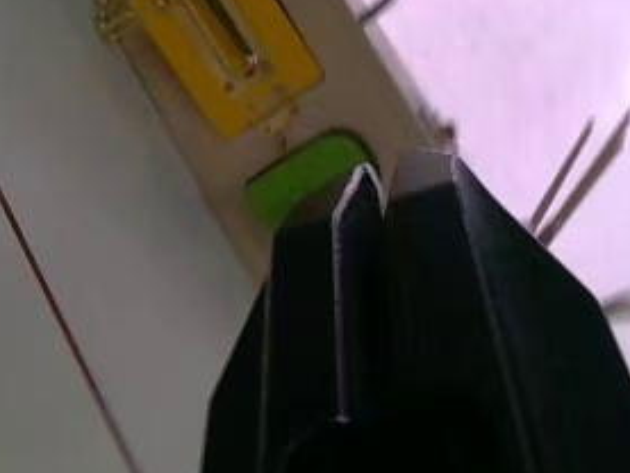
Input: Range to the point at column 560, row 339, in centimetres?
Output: 6.9 cm
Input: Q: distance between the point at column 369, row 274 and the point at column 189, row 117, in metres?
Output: 0.402 m
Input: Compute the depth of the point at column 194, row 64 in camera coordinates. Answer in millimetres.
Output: 465 mm
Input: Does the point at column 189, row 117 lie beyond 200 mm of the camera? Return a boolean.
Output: true
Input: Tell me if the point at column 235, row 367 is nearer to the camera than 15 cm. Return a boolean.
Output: true
